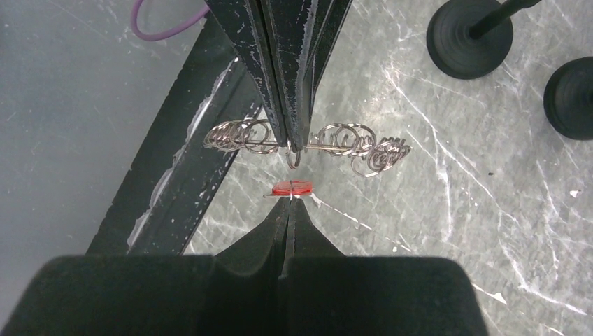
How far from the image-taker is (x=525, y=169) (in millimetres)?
415

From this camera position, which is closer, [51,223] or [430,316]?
[430,316]

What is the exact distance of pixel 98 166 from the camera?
41.7 cm

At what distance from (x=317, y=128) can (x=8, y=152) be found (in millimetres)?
430

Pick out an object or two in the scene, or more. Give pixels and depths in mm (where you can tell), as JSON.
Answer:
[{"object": "red plastic key tag", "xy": [290, 186], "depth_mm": 161}, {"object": "keyring", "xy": [343, 139]}]

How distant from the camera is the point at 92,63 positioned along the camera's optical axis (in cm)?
41.1

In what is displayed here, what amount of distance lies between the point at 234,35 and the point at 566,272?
0.542 meters

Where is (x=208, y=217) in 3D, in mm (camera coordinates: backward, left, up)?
(-422, 130, -71)

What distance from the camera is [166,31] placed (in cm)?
40.6

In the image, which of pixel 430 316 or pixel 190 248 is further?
pixel 190 248

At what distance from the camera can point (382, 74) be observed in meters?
0.412

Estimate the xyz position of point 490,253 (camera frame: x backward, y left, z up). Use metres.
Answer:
(-0.421, -0.264, -0.122)

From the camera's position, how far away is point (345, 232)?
1.382 ft

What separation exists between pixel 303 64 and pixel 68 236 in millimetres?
472

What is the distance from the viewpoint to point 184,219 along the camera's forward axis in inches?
16.58

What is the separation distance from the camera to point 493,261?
1.382 feet

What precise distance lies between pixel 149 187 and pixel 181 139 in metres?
0.080

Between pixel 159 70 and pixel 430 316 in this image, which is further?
pixel 159 70
